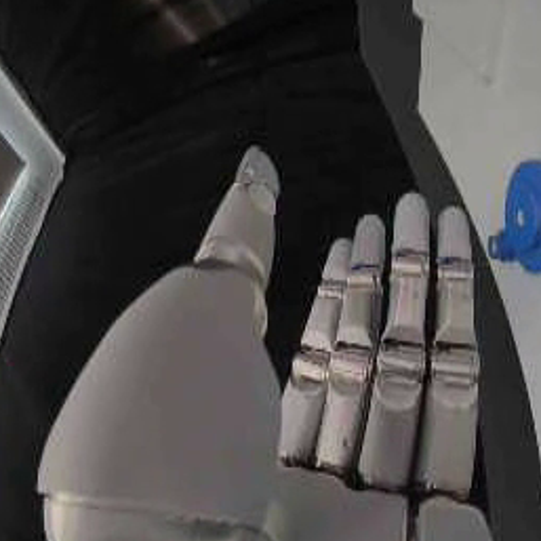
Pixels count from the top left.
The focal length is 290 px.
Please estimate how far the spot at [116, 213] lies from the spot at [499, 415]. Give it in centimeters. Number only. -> 134.7
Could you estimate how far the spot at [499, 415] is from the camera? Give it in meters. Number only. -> 0.212
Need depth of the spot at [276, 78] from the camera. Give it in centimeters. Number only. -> 122.4
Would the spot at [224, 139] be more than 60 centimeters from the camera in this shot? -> yep
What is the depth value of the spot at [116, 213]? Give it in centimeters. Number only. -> 115.2
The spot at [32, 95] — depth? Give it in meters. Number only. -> 1.248
